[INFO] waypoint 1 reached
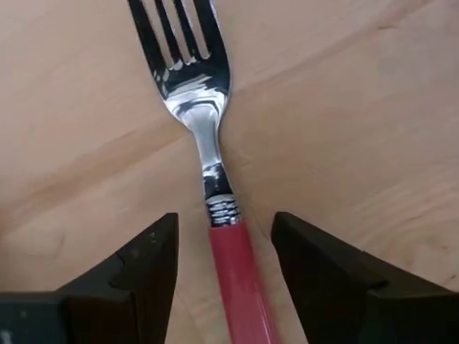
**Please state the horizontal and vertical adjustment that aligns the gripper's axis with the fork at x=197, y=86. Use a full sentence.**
For the TCP to aim directly at the fork at x=197, y=86, the required in-plane correction is 11 mm left and 48 mm up.

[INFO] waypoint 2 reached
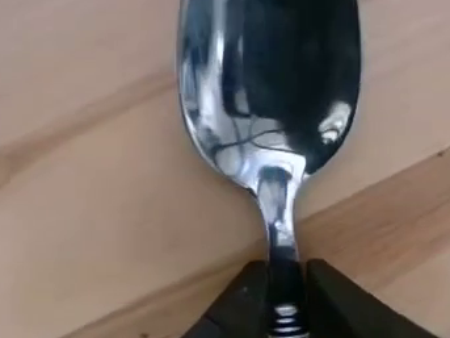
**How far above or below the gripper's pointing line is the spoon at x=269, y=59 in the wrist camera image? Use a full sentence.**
To bring the jaws onto the spoon at x=269, y=59 vertically in the wrist view, the gripper should travel 54 mm up.

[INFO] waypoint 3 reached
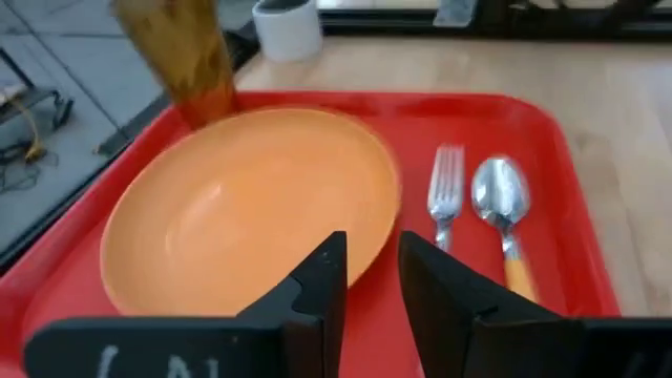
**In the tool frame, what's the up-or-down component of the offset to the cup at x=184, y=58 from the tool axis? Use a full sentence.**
In the tool frame, the up-or-down offset from the tool line to the cup at x=184, y=58 is 66 mm up.

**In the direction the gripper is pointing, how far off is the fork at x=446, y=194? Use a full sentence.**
Looking down the gripper's axis, the fingertips are behind the fork at x=446, y=194 by 182 mm.

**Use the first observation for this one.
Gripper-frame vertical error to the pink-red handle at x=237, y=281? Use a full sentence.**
Looking through the wrist camera, the vertical separation between the gripper's forward line and the pink-red handle at x=237, y=281 is 12 mm down.

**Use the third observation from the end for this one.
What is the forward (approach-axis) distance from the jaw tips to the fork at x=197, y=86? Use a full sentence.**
Depth-wise, along the approach, the fork at x=197, y=86 lies in front of the fingers by 9 mm.

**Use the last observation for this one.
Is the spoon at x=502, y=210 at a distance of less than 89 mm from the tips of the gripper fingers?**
no

